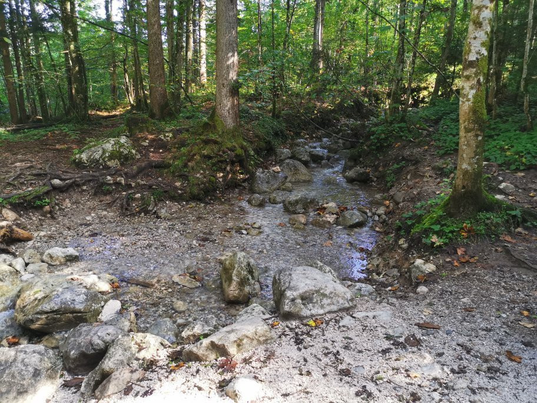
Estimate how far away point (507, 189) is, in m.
6.039
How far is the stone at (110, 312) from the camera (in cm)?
399.0
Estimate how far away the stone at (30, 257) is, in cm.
507.8
